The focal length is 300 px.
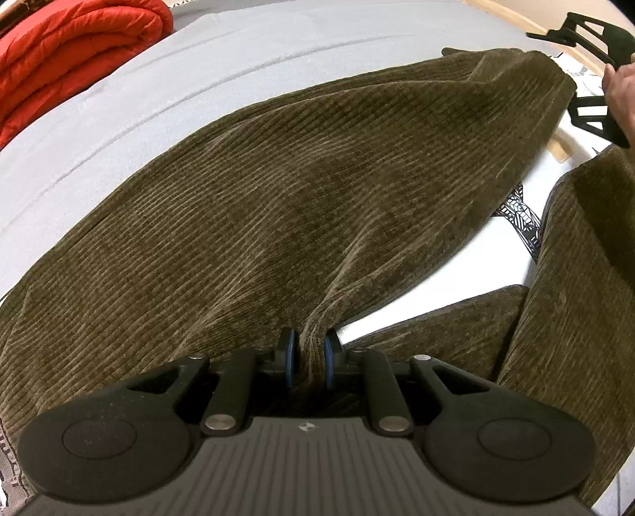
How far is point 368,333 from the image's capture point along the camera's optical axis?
146 mm

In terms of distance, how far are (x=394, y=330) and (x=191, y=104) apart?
304 mm

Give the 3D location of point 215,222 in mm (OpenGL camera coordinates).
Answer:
(-62, 27, -189)

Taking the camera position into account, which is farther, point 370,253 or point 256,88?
point 256,88

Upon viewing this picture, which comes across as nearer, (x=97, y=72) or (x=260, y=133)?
(x=260, y=133)

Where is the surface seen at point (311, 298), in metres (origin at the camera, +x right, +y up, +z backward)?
(0.001, -0.019, -0.157)

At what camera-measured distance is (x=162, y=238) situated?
189mm

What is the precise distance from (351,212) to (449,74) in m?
0.229

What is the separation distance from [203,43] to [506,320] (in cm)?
54.1

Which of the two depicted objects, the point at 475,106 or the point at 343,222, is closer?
the point at 343,222

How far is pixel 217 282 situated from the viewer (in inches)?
6.62

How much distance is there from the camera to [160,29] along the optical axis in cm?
37.3

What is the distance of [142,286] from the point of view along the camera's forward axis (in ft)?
0.570

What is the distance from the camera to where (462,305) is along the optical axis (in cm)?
14.6

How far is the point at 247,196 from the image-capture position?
193mm

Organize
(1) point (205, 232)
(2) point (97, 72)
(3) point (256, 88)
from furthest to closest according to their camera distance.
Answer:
(2) point (97, 72) > (3) point (256, 88) > (1) point (205, 232)

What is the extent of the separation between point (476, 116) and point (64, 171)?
448 mm

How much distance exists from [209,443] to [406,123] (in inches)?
9.07

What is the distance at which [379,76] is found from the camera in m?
0.244

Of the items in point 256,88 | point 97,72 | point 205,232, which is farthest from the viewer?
point 97,72

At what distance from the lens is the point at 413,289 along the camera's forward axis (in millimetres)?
155

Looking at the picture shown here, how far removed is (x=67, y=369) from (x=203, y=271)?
12.9 cm

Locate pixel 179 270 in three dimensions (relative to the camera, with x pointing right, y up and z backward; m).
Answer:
(-0.083, -0.005, -0.177)
